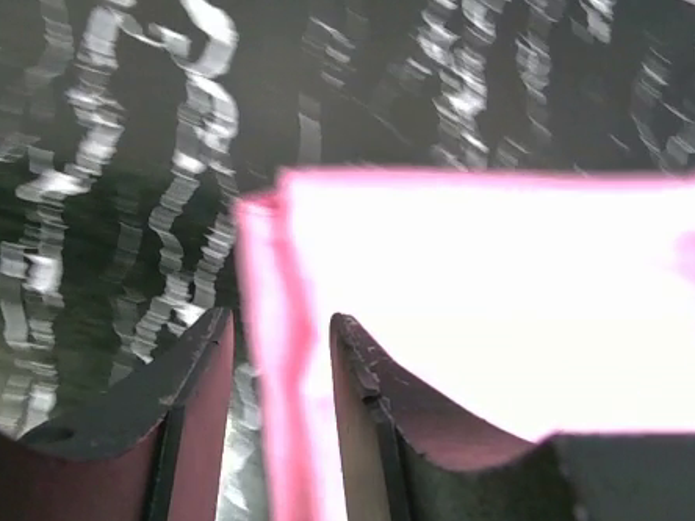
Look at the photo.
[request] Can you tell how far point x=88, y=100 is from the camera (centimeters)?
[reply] 25.9 centimeters.
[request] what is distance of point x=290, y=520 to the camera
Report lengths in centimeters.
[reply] Depth: 26.6 centimeters.
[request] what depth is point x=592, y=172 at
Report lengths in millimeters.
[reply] Roughly 346 millimeters from the viewpoint.
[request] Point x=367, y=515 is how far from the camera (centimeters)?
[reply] It's 9.6 centimeters away.
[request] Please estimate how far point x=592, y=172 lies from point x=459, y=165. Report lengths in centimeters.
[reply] Estimated: 8.2 centimeters.
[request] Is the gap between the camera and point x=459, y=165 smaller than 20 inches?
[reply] Yes
